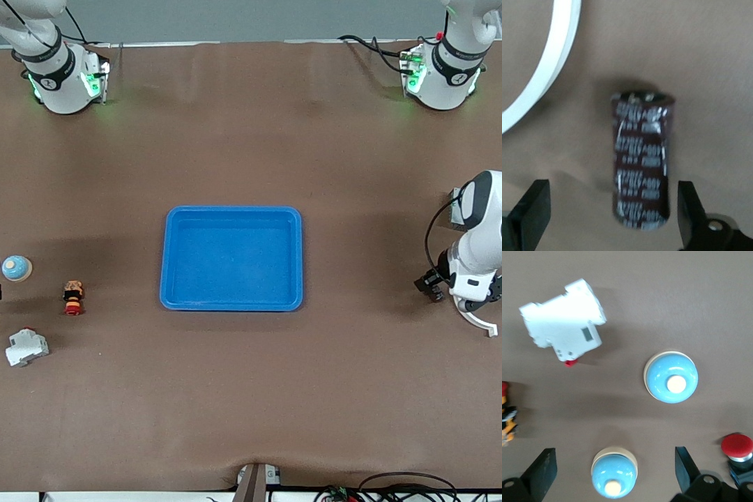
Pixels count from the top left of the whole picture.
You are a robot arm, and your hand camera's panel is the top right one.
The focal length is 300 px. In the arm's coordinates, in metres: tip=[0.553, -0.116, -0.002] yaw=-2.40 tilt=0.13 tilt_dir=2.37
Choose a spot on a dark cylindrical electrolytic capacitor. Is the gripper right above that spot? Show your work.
Dark cylindrical electrolytic capacitor: pixel (643, 158)
Where the gripper would land: (613, 197)
Gap right in the picture ≈ 0.016 m
Gap up in the picture ≈ 0.035 m
Picture right, in the arm's axes = (cos(yaw), sin(yaw)) = (cos(-2.40), sin(-2.40)) = (-0.737, -0.675)
Picture up, in the arm's axes = (-sin(yaw), cos(yaw)) = (0.675, -0.737)
Move = gap right × picture right + gap up × picture up = 0.016 × (-0.737, -0.675) + 0.035 × (0.675, -0.737) = (0.012, -0.037) m
Target = tip + move = (0.553, -0.116) + (0.012, -0.037) = (0.565, -0.153) m
Length of the move = √(0.012² + (-0.037)²) = 0.039 m
Lined up (within 0.02 m)? 0.039 ≥ 0.02, so no
